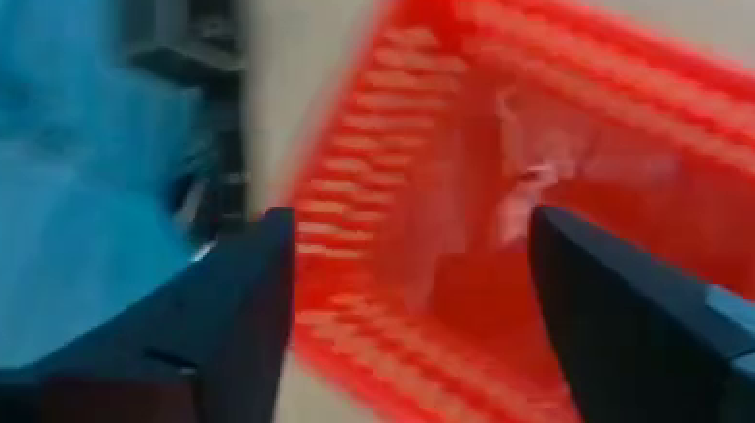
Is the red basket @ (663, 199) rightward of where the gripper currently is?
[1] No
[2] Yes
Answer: 2
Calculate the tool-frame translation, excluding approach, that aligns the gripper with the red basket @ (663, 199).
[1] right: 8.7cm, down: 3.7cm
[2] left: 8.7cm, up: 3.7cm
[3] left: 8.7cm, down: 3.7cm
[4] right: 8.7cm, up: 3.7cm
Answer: 1
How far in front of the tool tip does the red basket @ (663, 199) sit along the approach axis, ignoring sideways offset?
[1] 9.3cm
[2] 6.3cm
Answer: 1
